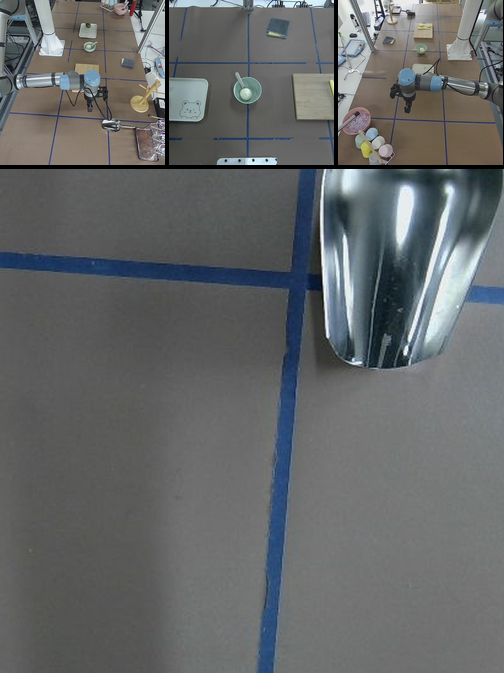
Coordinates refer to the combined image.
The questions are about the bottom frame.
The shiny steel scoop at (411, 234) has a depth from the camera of 12.6 inches.
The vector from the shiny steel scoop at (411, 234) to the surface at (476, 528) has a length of 7.0 inches.
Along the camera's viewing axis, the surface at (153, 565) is 13.6 inches out.
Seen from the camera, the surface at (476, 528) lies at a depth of 14.0 inches.
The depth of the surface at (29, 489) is 13.4 inches.
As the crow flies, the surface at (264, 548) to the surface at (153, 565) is 2.7 inches.
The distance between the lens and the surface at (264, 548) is 13.8 inches.
